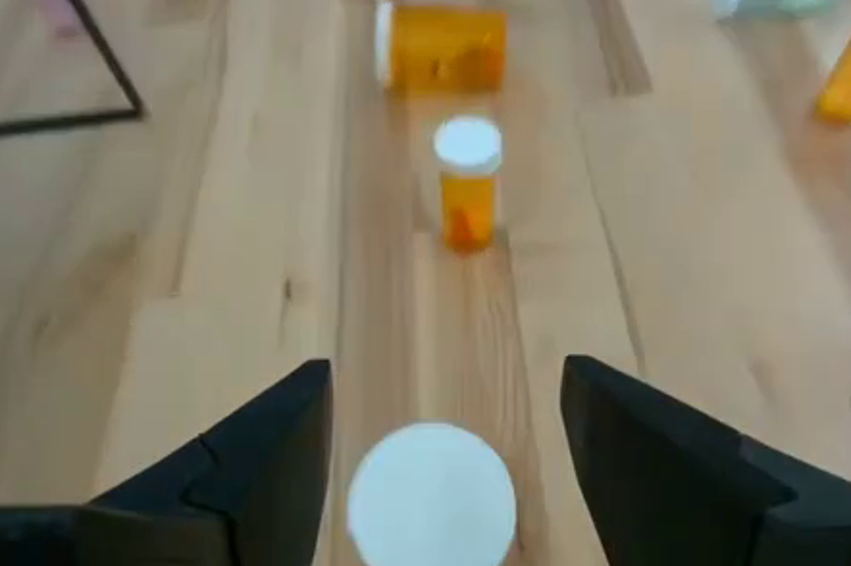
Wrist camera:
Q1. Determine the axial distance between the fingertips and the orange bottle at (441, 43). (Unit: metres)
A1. 0.255 m

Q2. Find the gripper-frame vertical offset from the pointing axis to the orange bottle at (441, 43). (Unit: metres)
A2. 0.059 m up

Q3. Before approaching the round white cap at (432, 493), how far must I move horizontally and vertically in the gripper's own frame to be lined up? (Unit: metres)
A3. 0.001 m to the right, then 0.057 m down

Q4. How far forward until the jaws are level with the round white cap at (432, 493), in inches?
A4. 1.6 in

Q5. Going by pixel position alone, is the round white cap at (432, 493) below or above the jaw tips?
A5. Below

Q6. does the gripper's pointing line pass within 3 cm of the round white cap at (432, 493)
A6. No

